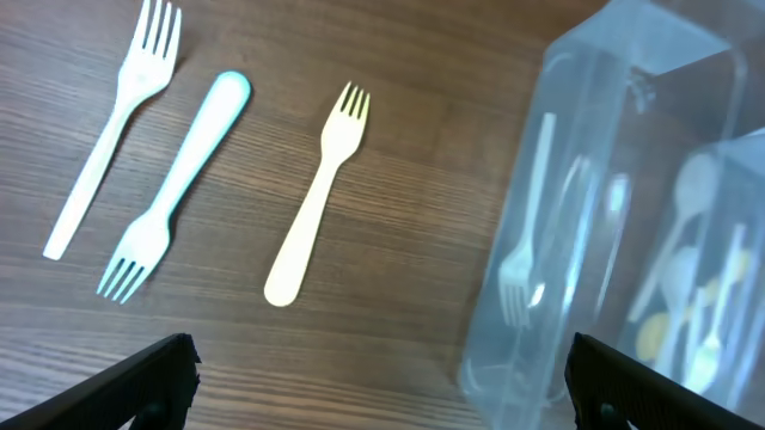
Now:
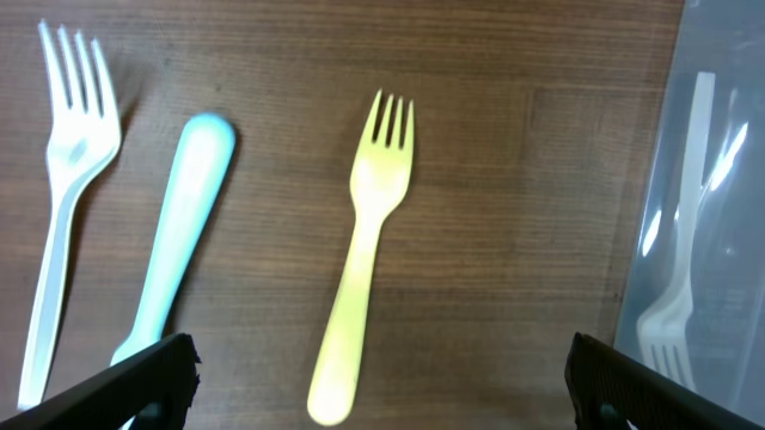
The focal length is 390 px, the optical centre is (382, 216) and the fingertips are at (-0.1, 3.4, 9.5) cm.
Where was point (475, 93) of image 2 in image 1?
[410, 97]
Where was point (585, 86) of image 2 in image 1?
[480, 107]
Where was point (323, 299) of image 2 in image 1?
[289, 213]
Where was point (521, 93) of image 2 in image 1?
[440, 103]
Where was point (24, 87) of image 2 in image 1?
[115, 29]
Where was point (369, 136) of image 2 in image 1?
[339, 107]
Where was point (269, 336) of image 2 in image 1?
[245, 233]
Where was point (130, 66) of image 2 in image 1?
[189, 32]
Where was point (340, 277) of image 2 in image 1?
[303, 199]
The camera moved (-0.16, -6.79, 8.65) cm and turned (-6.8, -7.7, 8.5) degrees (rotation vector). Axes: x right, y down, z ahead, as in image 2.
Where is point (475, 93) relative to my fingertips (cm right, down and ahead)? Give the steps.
Match in image 1: (410, 97)
Lens distortion: small
Corrected for the turn = (410, 97) rotated by (6.8, 7.7, -8.5) degrees = (443, 35)
Disparity in y = 35 − 93 = -58 px
Pixels from centre = 35 − 216 = -181 px
Depth = (focal length × move down − pixels from centre × move ahead) ÷ disparity = (390 × (-6.79) − (-181) × 8.65) ÷ (-58) = (-2648.1 − (-1565.65)) ÷ (-58) = -1082.45 ÷ (-58) = 18.7 cm
Right of the camera = (x − centre x) × depth ÷ focal length = (475 − 382) × 18.7 ÷ 390 = 4.5 cm
Down from the camera = (y − centre y) × depth ÷ focal length = (93 − 216) × 18.7 ÷ 390 = -5.9 cm
Offset = (right, down, depth) − fingertips = (4.5, -5.9, 18.7) − (-0.1, 3.4, 9.5) = (4.6, -9.3, 9.2) cm
Would closing now pinch that exact spot? no
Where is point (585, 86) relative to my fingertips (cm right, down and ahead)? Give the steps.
Match in image 1: (480, 107)
Lens distortion: small
Corrected for the turn = (480, 107) rotated by (6.8, 7.7, -8.5) degrees = (521, 30)
Disparity in x = 521 − 585 = -64 px
Pixels from centre = 521 − 382 = 139 px
Depth = (focal length × move right − pixels from centre × move ahead) ÷ disparity = (390 × (-0.16) − 139 × 8.65) ÷ (-64) = (-62.4 − 1202.35) ÷ (-64) = -1264.75 ÷ (-64) = 19.8 cm
Right of the camera = (x − centre x) × depth ÷ focal length = (585 − 382) × 19.8 ÷ 390 = 10.3 cm
Down from the camera = (y − centre y) × depth ÷ focal length = (86 − 216) × 19.8 ÷ 390 = -6.6 cm
Offset = (right, down, depth) − fingertips = (10.3, -6.6, 19.8) − (-0.1, 3.4, 9.5) = (10.4, -10.0, 10.3) cm
Would closing now pinch that exact spot? no
